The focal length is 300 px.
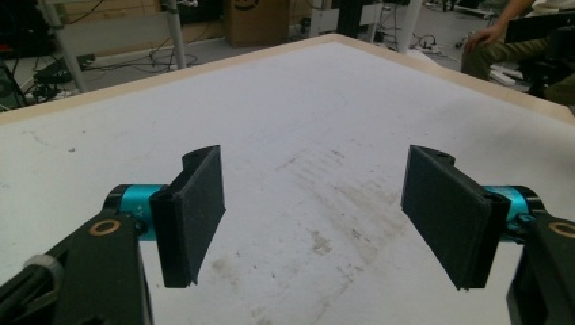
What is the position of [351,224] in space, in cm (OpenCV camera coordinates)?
(5.2, 5.0, 24.1)

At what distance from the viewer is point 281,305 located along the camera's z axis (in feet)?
0.61

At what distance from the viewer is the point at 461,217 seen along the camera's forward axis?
7.7 centimetres

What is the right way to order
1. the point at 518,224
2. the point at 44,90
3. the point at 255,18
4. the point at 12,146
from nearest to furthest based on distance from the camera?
the point at 518,224
the point at 12,146
the point at 44,90
the point at 255,18

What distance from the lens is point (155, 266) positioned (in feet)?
0.66

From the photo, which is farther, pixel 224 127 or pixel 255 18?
pixel 255 18

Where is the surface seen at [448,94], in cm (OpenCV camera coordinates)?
(24.7, -10.6, 45.2)

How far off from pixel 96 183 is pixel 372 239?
241 mm

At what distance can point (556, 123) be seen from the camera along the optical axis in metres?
0.40

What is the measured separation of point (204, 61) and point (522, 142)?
90.22 inches

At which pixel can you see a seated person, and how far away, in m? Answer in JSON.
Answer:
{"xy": [509, 50], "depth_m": 1.407}

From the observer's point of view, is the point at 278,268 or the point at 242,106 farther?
the point at 242,106

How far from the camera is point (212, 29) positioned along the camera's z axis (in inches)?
105.71

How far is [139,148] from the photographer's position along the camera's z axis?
0.993 ft

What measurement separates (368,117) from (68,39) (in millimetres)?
1650

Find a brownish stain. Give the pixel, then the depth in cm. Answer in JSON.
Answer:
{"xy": [339, 203], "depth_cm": 25.8}

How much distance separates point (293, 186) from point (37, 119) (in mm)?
304

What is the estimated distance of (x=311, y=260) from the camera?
212mm

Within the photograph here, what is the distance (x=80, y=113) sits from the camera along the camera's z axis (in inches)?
13.72
